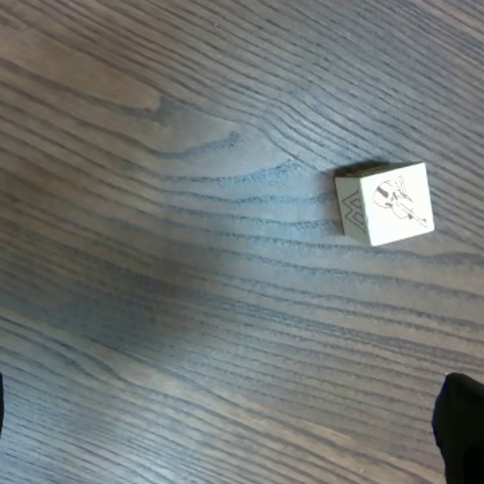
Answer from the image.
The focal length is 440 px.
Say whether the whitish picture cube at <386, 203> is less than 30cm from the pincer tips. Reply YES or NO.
YES.
